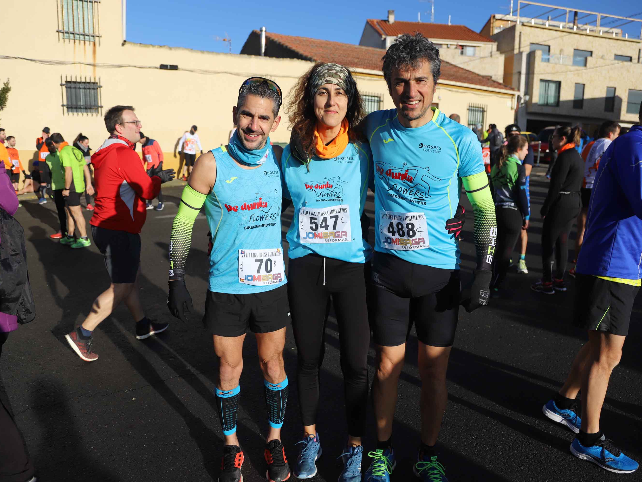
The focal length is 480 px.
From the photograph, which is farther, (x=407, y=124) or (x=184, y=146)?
(x=184, y=146)

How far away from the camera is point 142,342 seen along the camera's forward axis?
4515 millimetres

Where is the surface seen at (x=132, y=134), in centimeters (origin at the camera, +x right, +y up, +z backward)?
(-167, 94, -430)

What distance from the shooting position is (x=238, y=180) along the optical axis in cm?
249

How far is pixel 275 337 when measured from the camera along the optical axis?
2.66 m

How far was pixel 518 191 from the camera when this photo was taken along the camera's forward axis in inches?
210

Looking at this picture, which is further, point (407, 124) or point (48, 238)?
point (48, 238)

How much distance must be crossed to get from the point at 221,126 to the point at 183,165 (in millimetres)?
2225

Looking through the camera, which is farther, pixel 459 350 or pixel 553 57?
pixel 553 57

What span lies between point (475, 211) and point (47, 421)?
3061mm

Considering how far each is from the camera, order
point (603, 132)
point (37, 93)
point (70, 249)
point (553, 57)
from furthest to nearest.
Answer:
point (553, 57), point (37, 93), point (70, 249), point (603, 132)

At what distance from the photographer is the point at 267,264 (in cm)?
260

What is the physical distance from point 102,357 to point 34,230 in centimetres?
662

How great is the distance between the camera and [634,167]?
2412mm

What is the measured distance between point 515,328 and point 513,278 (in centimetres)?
178

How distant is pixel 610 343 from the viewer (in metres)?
2.62

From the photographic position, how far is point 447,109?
2395 cm

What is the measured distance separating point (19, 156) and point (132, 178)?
1334 centimetres

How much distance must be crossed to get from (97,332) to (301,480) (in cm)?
297

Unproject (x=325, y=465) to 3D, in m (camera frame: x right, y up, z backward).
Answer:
(0.03, -1.31, -2.78)

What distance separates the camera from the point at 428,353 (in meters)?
2.50

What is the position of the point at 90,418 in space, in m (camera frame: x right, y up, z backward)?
(-1.55, -1.20, -3.27)

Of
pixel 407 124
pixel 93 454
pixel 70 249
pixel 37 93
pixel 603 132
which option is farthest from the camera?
pixel 37 93
